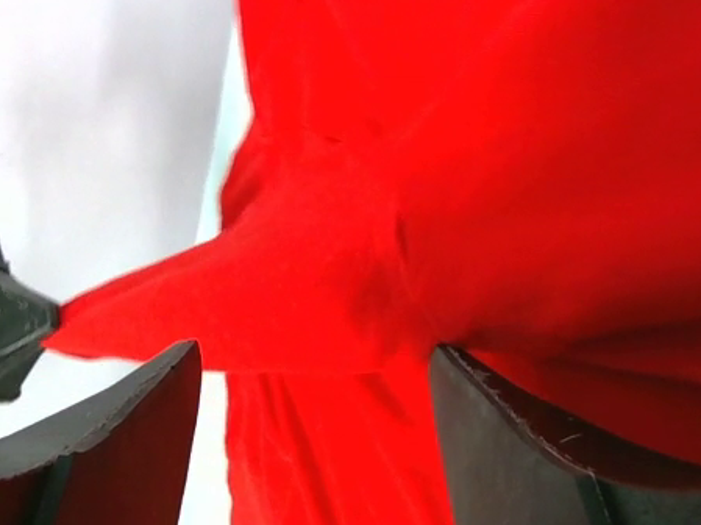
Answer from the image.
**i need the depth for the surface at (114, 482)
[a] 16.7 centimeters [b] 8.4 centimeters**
b

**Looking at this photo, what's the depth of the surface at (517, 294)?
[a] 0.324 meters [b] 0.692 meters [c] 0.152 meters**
c

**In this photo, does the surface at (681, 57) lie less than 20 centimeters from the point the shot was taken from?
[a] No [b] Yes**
b

